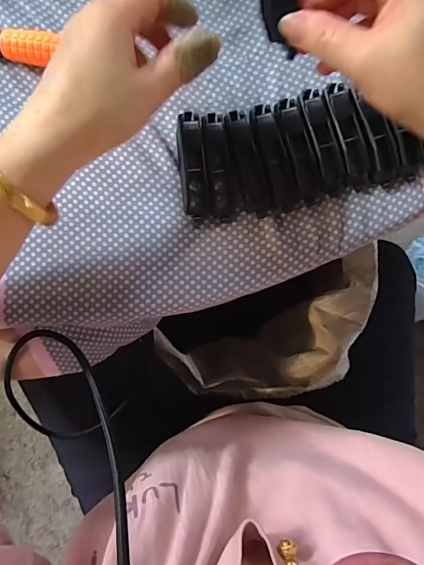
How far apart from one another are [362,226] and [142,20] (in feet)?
0.644

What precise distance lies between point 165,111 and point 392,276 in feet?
1.541

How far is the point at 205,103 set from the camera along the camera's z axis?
12.08 inches

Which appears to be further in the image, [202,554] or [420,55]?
[202,554]

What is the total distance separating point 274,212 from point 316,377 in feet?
0.899

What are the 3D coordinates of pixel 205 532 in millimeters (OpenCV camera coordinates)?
(-4, 156, 256)

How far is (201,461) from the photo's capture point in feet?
1.032

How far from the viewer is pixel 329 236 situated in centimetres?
30.3

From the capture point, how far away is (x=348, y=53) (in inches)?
8.36

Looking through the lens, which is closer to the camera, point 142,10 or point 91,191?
point 142,10

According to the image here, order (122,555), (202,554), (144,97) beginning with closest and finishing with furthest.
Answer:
1. (122,555)
2. (144,97)
3. (202,554)

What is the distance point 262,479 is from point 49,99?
0.286 metres

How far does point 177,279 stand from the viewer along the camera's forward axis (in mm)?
296

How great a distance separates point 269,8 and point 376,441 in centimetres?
31.2

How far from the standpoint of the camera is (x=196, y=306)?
300 mm

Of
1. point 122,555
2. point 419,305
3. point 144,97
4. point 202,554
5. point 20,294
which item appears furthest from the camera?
point 419,305

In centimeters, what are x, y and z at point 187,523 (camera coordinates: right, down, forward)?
(-1.5, 15.3, 26.0)

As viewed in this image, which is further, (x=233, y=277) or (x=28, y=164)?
(x=233, y=277)

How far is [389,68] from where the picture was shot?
20.5 centimetres

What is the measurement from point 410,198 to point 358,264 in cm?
22.9

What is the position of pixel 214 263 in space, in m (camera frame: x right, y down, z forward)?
(0.002, -0.013, 0.298)

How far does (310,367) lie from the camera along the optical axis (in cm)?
53.6

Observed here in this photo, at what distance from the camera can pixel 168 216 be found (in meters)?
0.298
